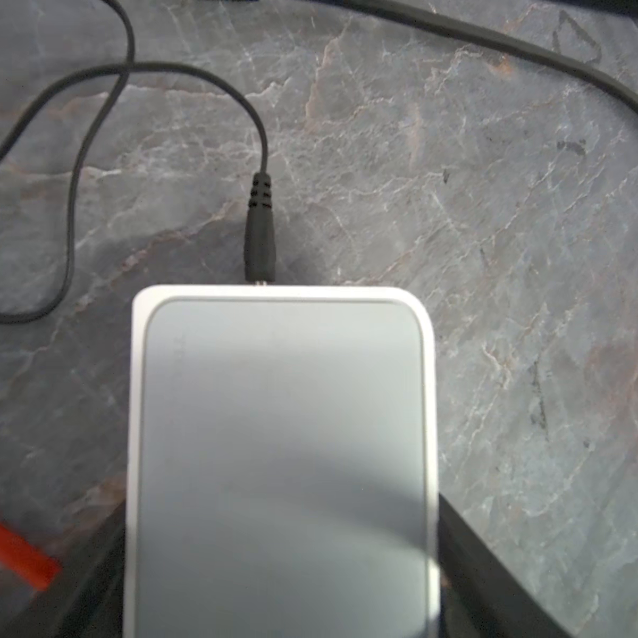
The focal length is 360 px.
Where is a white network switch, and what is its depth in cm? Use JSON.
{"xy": [280, 441], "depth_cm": 7.5}
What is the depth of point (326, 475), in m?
0.07
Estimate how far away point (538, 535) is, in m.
0.16
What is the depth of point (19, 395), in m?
0.09
